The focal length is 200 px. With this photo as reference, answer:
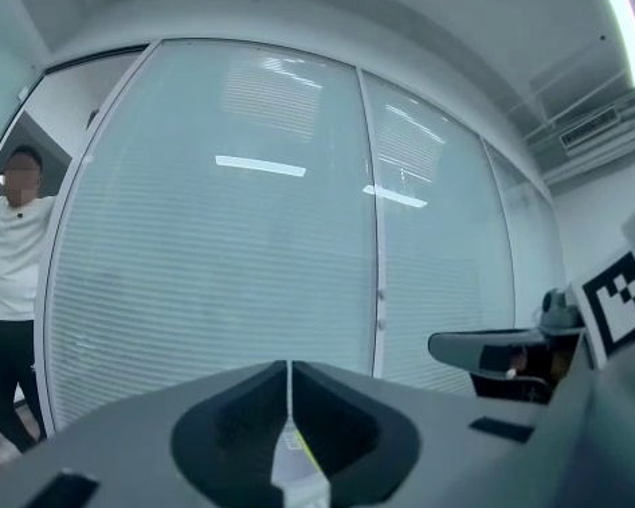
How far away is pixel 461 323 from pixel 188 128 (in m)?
1.242

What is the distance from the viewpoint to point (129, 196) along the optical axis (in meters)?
0.411

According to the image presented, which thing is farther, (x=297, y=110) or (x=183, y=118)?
(x=297, y=110)

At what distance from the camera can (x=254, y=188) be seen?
1.787ft

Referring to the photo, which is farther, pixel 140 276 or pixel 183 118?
pixel 183 118

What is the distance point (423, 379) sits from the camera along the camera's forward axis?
0.631m

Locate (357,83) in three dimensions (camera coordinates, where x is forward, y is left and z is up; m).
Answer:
(0.809, -0.209, 0.804)

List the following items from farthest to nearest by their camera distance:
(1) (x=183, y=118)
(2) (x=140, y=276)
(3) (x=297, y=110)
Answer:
(3) (x=297, y=110), (1) (x=183, y=118), (2) (x=140, y=276)

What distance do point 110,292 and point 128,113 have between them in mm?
593

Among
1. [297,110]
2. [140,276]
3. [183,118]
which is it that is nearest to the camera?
[140,276]

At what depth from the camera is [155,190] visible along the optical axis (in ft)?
1.446

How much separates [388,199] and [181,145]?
2.307 ft

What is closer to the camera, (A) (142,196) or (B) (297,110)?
(A) (142,196)

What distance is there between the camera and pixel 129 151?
0.421m

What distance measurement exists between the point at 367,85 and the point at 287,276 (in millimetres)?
986

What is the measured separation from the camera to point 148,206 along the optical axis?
429mm

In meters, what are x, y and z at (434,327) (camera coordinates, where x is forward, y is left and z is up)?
(0.690, -0.442, -0.268)

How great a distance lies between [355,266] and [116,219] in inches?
27.62

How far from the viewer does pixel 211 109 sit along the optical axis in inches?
21.09

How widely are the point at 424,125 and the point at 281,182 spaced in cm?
88.4

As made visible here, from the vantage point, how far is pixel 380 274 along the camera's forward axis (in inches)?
25.11

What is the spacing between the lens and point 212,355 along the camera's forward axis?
433mm

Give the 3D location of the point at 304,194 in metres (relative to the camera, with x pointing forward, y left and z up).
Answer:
(0.597, 0.038, 0.180)
